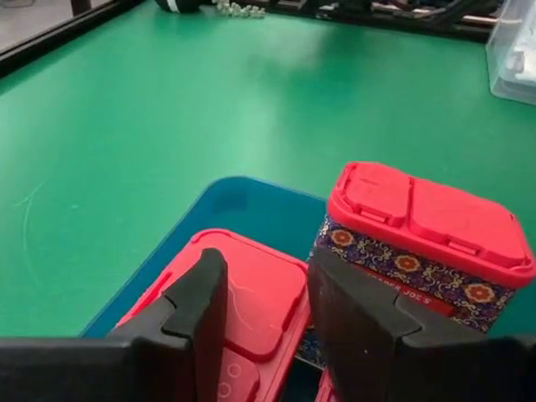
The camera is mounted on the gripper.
Input: Is the blue plastic bin located at (x=240, y=201) within a radius of 6 cm around the gripper fingertips? Yes or no?
Output: No
Input: For alignment with the red-lidded patterned spice cans located at (x=424, y=241), how should the TCP move across and up or down in its own frame?
Output: Right 4.7 cm / up 0.9 cm
